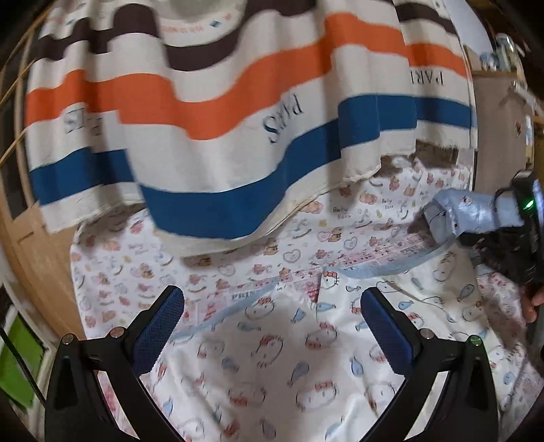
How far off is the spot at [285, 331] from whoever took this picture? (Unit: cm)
26.4 centimeters

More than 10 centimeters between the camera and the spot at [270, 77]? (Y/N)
Y

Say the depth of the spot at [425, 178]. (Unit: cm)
39.3 centimeters

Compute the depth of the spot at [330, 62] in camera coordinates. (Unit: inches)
8.8 inches

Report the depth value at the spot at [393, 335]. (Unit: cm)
6.7 centimeters

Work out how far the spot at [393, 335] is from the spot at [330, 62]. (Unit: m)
0.325 meters

